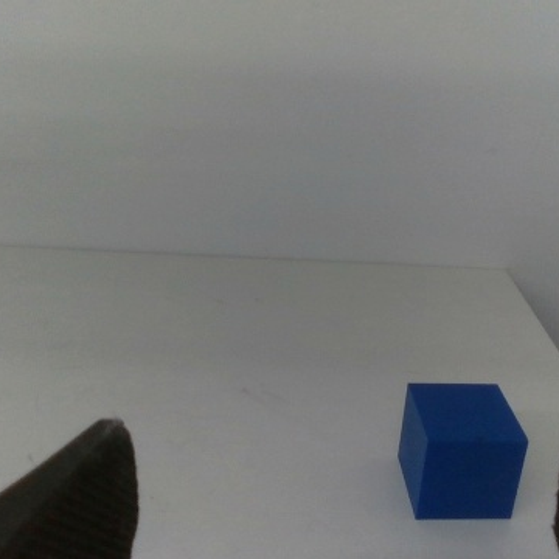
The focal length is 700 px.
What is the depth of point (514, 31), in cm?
57.6
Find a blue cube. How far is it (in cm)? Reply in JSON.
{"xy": [461, 449], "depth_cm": 33.3}
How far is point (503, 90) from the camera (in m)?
0.59
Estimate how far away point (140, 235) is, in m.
0.65
